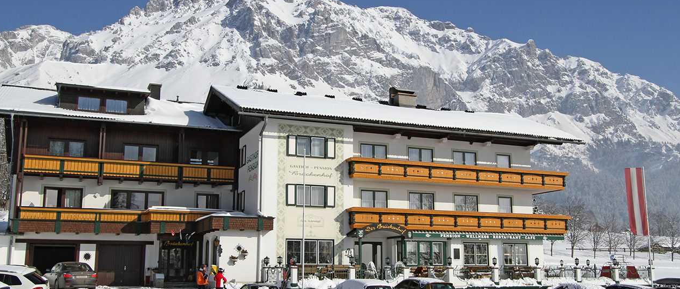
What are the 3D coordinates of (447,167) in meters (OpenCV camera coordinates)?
(7.23, 1.53, 45.61)

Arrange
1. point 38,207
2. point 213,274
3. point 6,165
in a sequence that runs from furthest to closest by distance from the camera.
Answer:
point 6,165 → point 38,207 → point 213,274

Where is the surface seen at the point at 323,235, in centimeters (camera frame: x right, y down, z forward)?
(-103, 564, 4205)

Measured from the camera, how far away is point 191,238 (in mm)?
45472

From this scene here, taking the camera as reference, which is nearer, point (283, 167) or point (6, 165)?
point (283, 167)

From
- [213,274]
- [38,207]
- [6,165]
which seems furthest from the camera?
[6,165]

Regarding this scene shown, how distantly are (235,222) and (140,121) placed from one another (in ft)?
34.2

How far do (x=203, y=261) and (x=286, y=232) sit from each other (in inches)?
260

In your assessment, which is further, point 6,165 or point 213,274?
point 6,165

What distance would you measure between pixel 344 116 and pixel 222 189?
414 inches

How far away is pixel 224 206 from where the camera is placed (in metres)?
46.9

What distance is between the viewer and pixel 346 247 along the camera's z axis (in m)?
42.7

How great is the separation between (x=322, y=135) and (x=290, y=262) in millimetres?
8277

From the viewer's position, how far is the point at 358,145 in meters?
45.1

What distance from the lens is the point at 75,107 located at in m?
44.5

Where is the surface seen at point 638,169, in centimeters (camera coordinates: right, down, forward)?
(1928, 160, 4373)

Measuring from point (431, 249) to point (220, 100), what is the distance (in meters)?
18.3

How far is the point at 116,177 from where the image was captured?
43.2 metres

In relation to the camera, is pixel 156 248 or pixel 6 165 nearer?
pixel 156 248

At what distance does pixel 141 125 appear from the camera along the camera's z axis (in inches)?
1752

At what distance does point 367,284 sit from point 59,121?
25938 millimetres

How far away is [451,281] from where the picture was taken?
3838 centimetres

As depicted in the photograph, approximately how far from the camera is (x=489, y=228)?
150 ft
